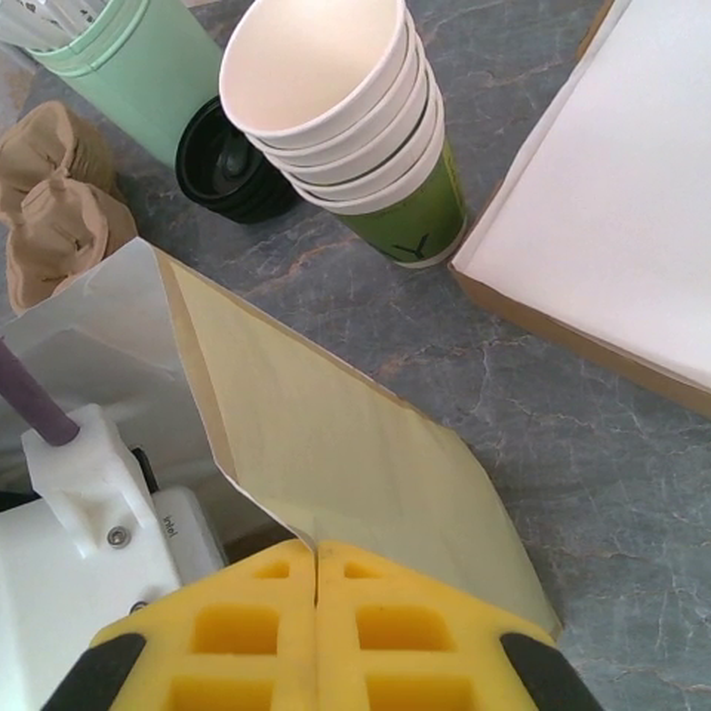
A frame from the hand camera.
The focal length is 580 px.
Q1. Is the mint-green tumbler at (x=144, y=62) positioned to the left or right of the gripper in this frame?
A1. I'm going with left.

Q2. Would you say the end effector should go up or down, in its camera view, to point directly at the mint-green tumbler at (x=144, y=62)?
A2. Needs to go up.

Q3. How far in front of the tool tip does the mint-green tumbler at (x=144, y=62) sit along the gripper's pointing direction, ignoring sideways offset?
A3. Around 38.1 cm forward.

